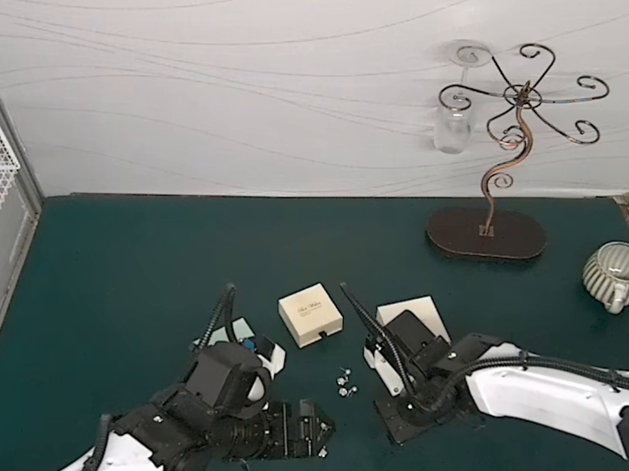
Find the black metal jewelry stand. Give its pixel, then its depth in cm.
(486, 232), 116.9 cm
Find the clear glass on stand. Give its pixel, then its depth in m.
(451, 128), 1.061 m
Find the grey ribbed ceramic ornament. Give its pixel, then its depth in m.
(619, 273), 1.110 m
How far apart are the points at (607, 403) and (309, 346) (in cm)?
54.8
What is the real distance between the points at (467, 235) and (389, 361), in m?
0.485
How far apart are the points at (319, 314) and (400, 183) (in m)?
0.331
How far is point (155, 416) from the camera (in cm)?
61.7
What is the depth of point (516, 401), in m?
0.621
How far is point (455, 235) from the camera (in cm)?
117.2
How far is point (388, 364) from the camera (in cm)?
75.9
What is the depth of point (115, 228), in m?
1.206
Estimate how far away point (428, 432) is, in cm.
82.4
